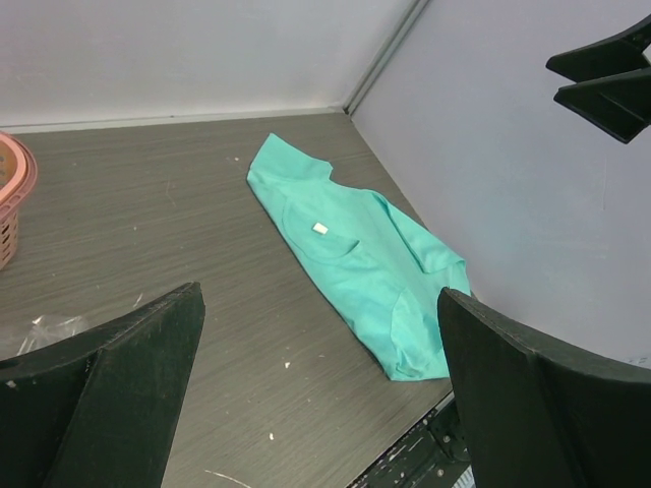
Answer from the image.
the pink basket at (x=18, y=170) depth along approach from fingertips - 9.3in.
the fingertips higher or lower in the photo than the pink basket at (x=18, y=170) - Lower.
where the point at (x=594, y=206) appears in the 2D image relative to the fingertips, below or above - Above.
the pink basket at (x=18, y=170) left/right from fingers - Left by 12.5in.
